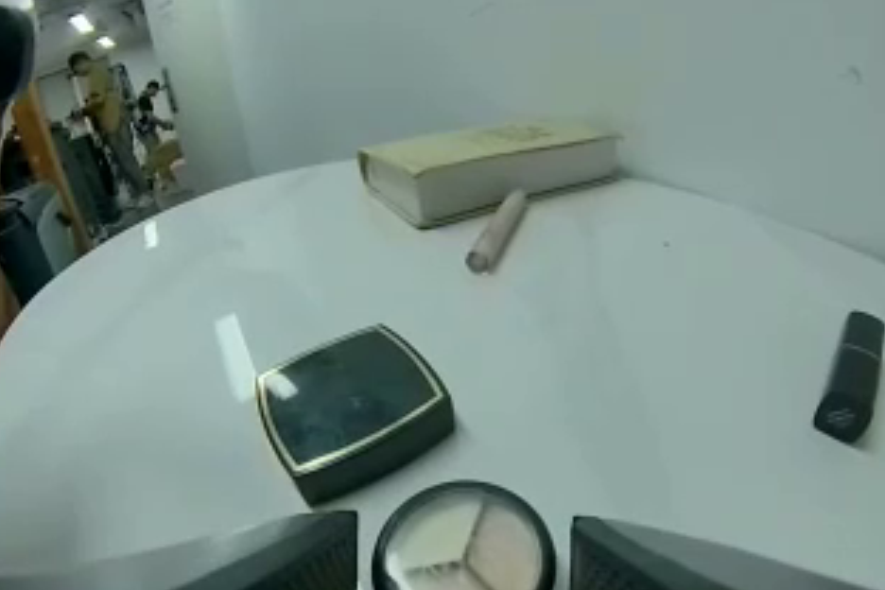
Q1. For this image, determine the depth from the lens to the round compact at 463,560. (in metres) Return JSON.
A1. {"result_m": 0.108}

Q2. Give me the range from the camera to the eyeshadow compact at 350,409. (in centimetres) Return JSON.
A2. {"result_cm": 15.4}

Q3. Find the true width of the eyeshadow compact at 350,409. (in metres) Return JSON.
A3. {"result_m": 0.067}

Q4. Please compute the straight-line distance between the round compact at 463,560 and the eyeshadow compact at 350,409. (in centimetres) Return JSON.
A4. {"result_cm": 7.0}

